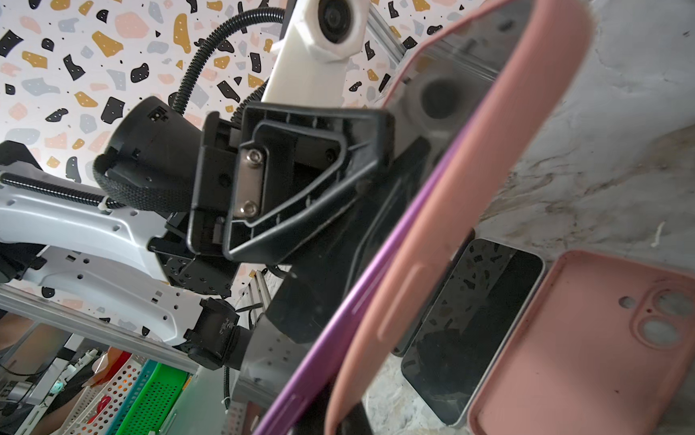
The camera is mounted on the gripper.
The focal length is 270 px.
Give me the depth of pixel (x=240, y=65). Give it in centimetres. Approximately 67.7 centimetres.
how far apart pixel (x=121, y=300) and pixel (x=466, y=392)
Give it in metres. Best guess: 0.409 metres.
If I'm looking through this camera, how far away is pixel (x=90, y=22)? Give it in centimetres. Around 55.3 centimetres.
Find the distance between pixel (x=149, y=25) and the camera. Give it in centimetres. Estimated at 59.2 centimetres.
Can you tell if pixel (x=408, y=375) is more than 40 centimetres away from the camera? No
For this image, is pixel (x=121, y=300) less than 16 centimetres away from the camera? No
